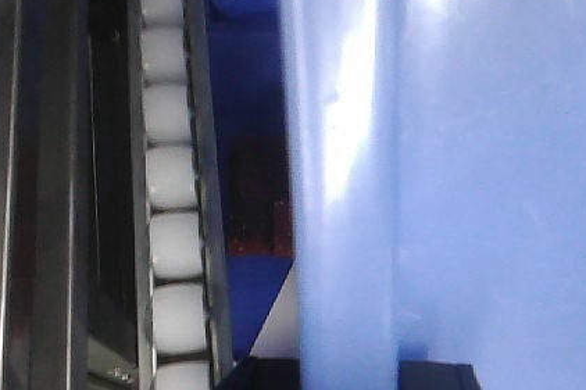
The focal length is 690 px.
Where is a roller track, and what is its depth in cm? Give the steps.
Position in the image: (178, 236)
Opposite edges: (135, 201), (218, 198)
Size in pixels = √((218 − 135)² + (201 − 198)²) = 83 px
Actual size ≈ 4.3 cm
Depth = focal length × actual size ÷ size in pixels = 690 × 4.3 ÷ 83 = 35.7 cm
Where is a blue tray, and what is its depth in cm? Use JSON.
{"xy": [581, 236], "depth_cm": 15.9}
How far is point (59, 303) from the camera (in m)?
0.32
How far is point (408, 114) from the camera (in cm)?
15.2
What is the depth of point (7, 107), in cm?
33.2
